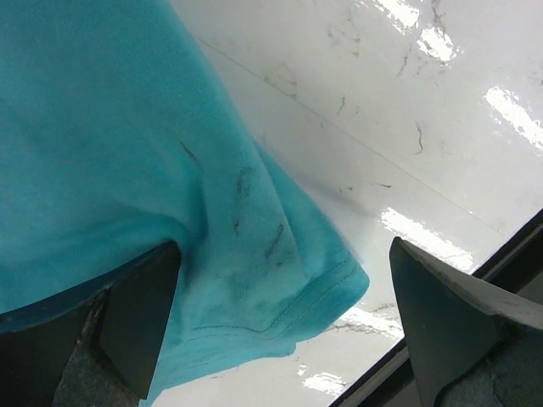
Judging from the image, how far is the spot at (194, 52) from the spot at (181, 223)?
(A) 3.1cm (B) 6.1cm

(B)

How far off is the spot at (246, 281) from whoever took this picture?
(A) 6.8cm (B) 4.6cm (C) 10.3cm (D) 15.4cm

(D)

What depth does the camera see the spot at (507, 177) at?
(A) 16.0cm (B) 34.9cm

(A)

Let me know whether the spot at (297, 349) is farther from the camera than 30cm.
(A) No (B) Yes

(A)

